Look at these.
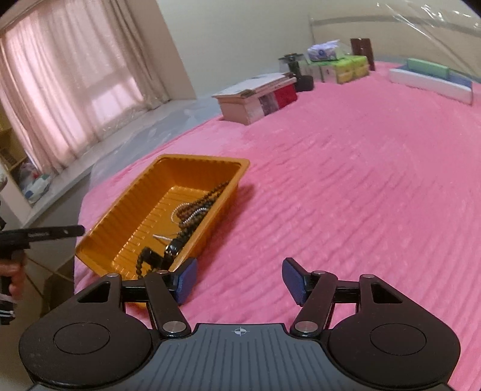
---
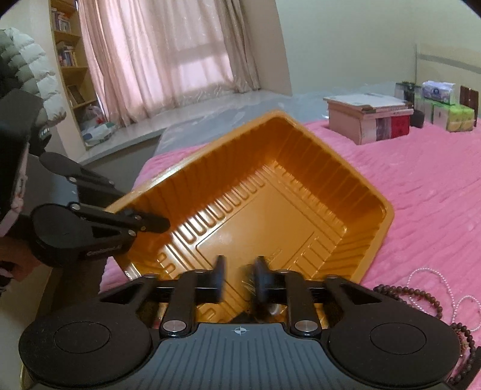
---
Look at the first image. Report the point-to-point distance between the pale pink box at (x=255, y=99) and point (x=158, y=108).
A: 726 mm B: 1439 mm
B
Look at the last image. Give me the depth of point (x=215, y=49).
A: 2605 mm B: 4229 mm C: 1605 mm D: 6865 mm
C
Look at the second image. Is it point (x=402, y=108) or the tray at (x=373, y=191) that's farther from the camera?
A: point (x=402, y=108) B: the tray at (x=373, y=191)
A
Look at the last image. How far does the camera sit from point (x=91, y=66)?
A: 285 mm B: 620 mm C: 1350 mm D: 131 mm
C
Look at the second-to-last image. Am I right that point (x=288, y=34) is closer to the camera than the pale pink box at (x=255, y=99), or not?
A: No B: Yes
A
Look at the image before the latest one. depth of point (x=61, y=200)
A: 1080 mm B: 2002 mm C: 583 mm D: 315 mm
A
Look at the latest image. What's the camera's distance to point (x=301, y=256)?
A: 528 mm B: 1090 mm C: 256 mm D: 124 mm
C
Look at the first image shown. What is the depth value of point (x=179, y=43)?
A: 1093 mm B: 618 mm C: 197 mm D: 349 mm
A
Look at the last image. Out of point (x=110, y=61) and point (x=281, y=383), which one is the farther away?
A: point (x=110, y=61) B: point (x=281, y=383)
A
